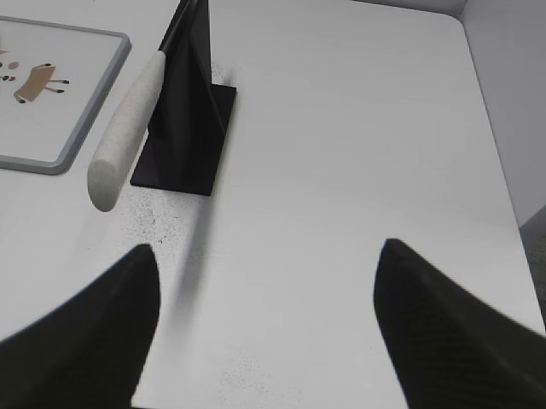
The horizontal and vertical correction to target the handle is 3.3 in left and 0.0 in up.
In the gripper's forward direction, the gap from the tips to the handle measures 5.9 in.
